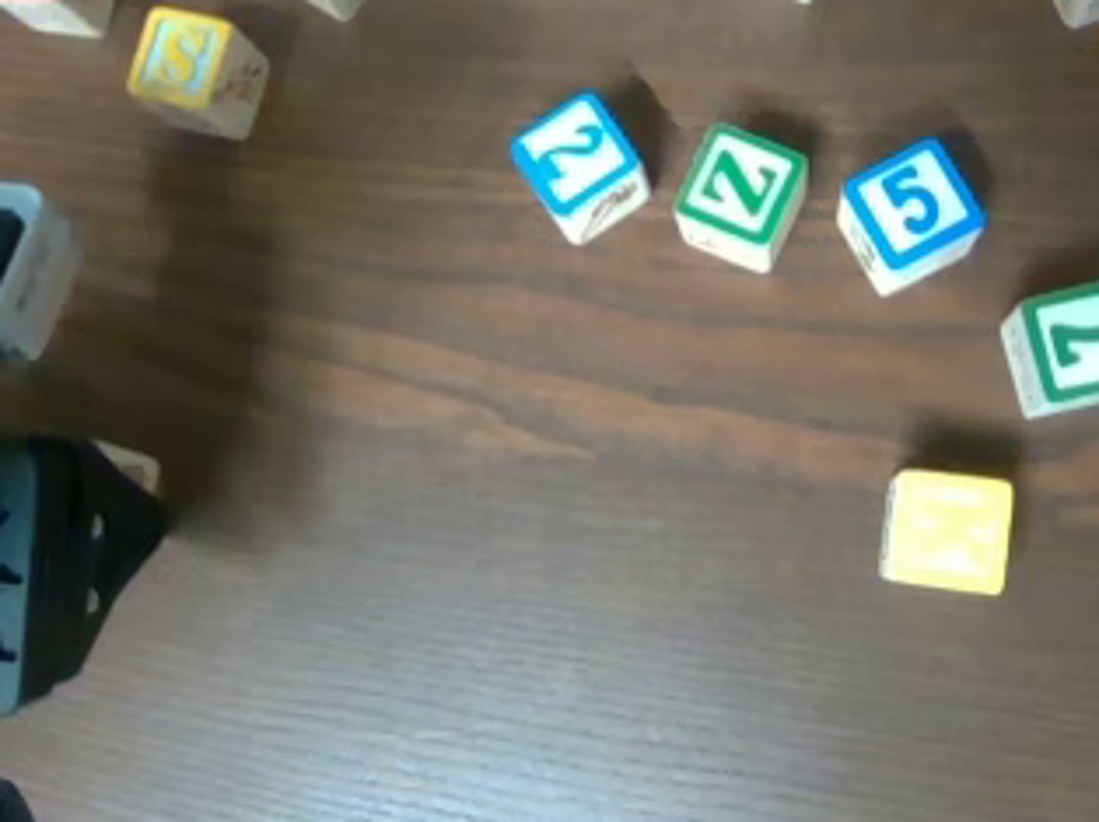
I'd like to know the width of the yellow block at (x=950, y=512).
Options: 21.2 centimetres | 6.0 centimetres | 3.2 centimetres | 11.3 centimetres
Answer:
3.2 centimetres
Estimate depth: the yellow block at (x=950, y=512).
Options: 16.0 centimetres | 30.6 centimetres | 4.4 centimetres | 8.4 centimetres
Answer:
30.6 centimetres
